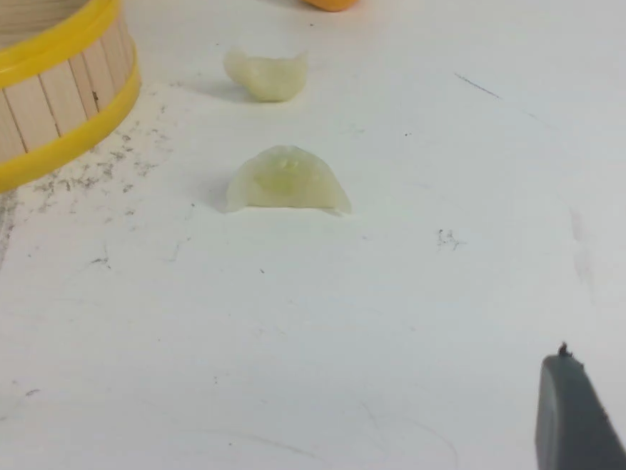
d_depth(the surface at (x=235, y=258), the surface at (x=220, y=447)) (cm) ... 7.1
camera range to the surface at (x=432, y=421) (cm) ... 23.9
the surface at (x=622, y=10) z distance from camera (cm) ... 49.8
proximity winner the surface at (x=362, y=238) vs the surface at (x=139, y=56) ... surface at (x=362, y=238)
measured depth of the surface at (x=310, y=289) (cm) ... 29.1
